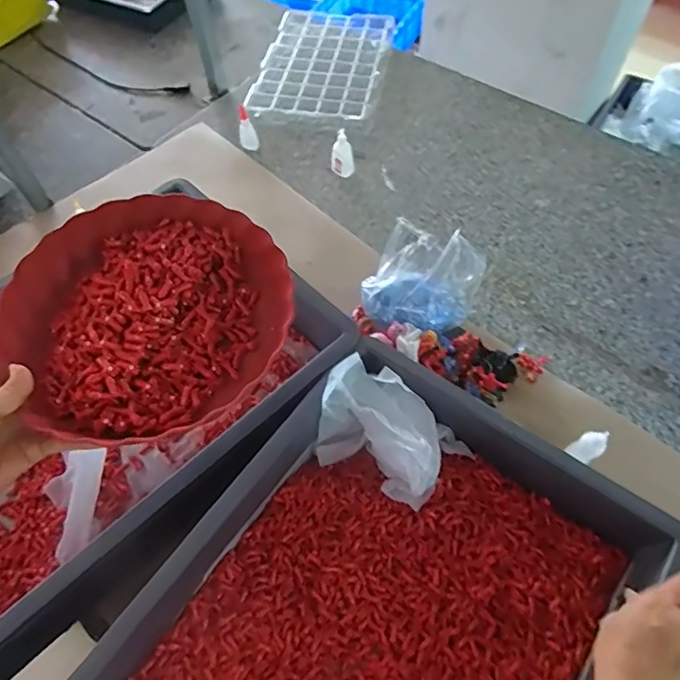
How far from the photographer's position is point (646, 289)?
84.8cm

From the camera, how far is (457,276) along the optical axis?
2.536 feet

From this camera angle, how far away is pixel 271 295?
483mm

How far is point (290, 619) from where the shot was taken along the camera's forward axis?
57.9cm

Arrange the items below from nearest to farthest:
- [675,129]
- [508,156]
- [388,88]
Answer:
1. [508,156]
2. [388,88]
3. [675,129]

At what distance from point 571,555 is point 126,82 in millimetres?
1384

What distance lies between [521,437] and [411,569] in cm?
20.5

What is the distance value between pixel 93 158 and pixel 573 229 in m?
1.069

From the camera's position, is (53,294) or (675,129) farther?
(675,129)

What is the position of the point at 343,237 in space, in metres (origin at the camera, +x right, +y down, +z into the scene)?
(0.006, -0.173, 0.862)

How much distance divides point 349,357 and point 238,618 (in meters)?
0.322

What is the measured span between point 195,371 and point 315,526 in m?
0.288

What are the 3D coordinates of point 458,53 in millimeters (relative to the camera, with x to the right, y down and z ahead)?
(438, -1058, 1879)

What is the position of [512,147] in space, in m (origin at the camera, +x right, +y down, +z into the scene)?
(0.354, -0.395, 1.047)

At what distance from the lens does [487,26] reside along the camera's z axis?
1789 mm

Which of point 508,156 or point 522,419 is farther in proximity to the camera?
point 508,156

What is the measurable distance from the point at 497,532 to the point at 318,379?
28.1cm

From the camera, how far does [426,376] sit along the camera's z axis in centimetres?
62.6

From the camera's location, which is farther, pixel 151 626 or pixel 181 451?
pixel 181 451

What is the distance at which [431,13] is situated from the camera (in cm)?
192.1

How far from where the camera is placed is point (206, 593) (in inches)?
22.54

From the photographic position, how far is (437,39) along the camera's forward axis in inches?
76.16

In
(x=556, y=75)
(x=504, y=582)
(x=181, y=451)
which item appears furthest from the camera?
(x=556, y=75)
